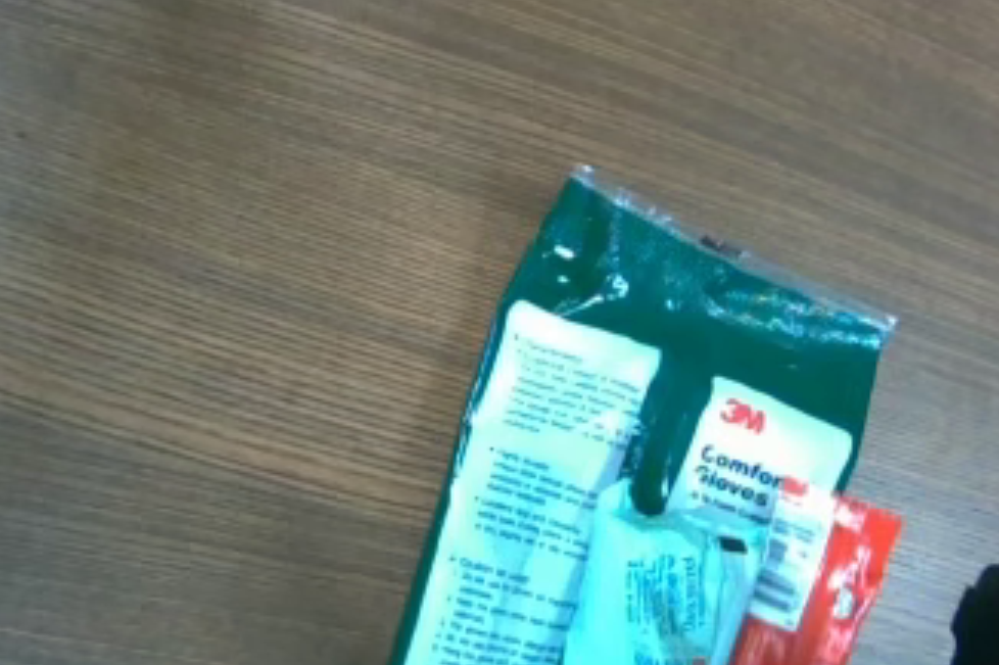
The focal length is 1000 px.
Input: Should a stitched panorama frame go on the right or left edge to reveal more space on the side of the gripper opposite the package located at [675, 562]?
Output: left
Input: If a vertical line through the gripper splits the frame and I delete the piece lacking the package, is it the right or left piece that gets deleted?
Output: left
